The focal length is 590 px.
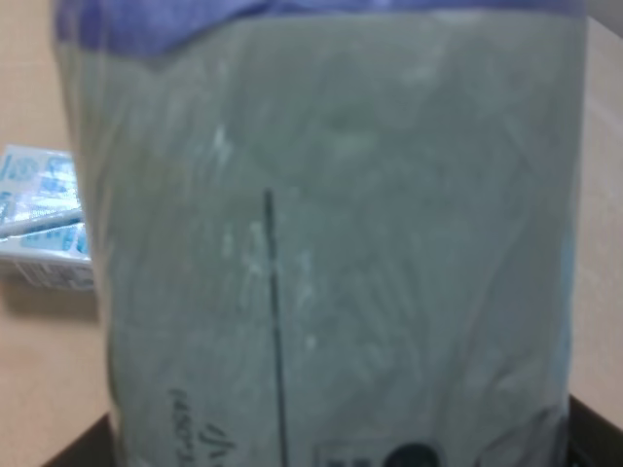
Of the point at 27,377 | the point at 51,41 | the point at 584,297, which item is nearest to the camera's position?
the point at 27,377

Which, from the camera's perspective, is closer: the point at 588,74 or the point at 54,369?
the point at 54,369

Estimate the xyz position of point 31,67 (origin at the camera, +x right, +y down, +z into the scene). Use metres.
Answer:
(-0.189, -0.112, 0.402)

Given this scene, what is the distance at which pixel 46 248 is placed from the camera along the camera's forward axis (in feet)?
1.03

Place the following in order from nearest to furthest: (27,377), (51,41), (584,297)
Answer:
(27,377)
(584,297)
(51,41)

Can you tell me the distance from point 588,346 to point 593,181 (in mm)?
116

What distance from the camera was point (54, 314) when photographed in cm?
32.7

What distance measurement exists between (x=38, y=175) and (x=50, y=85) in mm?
93

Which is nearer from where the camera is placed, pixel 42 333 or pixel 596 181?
pixel 42 333

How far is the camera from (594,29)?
0.46 m

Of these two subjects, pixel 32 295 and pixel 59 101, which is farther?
pixel 59 101

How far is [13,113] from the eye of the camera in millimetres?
384

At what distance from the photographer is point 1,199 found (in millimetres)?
323

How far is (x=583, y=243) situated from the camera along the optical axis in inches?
14.69

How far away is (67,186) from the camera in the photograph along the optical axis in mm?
334

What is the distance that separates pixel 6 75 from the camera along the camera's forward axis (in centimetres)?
39.7

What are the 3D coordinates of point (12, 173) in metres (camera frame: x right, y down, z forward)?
(-0.167, -0.034, 0.333)

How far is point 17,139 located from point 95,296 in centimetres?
12.2

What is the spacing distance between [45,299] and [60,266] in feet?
0.09

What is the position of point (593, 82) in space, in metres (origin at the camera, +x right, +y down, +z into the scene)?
(0.204, -0.111, 0.436)

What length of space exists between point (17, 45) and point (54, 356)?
0.740ft

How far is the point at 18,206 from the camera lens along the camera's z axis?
1.061 ft

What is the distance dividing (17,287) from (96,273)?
6.1 centimetres
